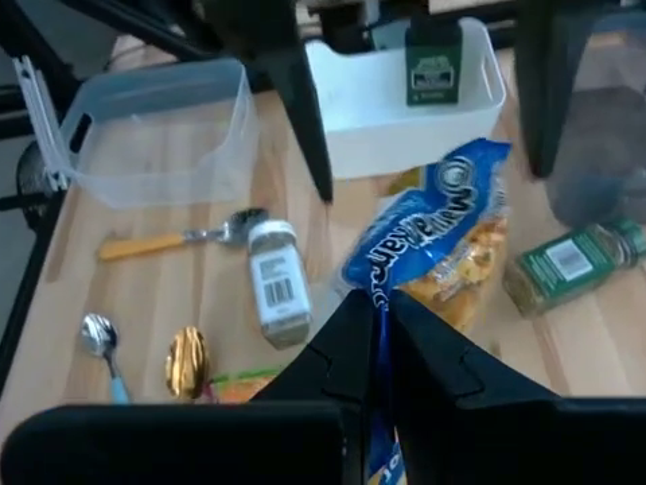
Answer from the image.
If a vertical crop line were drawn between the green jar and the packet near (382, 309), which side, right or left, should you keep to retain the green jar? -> right
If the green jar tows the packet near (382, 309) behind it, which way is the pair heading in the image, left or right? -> right
